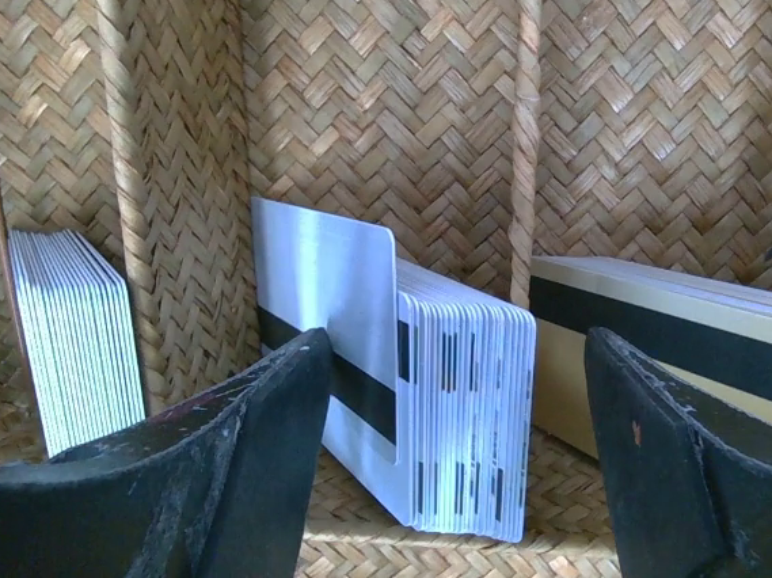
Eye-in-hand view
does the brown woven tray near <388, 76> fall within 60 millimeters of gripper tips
no

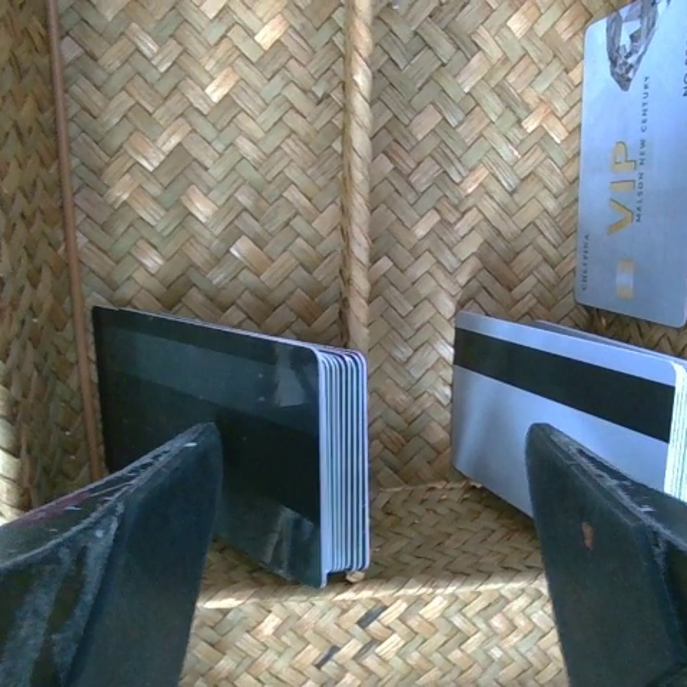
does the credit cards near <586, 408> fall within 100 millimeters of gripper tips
yes

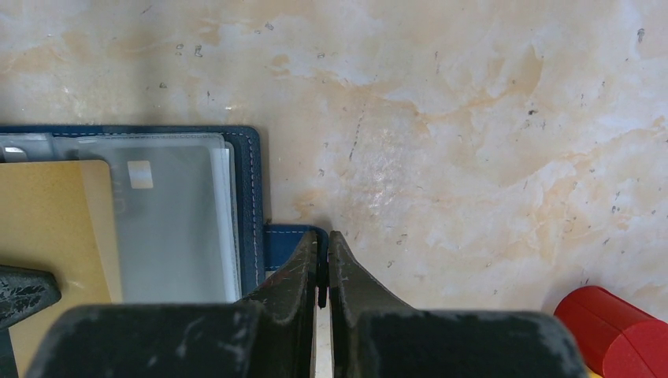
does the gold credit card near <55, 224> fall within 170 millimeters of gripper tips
yes

